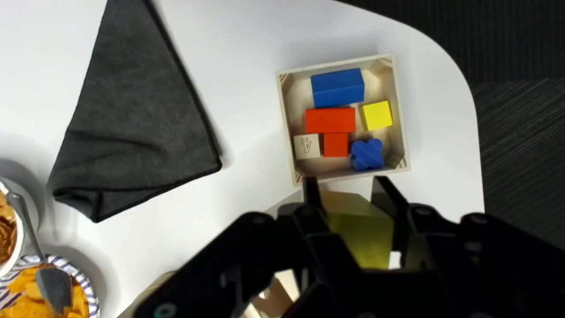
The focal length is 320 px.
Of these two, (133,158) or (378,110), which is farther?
(133,158)

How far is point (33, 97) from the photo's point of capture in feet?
1.469

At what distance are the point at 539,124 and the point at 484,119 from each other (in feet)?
0.612

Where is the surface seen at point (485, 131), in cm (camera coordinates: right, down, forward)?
(71.3, -10.2, 114.8)

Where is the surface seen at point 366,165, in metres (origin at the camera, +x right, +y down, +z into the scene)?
(0.097, 0.006, 0.381)

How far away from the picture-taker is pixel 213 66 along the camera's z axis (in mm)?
429

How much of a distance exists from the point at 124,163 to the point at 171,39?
0.174 meters

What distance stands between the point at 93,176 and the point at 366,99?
34.8cm

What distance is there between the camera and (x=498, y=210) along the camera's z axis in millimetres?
1179

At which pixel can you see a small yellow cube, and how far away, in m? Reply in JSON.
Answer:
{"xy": [378, 115], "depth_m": 0.387}

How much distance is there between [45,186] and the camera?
45.9 centimetres

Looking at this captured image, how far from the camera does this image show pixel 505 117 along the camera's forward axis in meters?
1.137

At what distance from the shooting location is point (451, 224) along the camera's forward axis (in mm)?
125

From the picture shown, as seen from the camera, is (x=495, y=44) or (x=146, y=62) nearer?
(x=146, y=62)

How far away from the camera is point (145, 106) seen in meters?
0.435

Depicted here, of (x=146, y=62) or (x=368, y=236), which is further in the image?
(x=146, y=62)

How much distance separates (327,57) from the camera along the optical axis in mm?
417

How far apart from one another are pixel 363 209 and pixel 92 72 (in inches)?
16.91
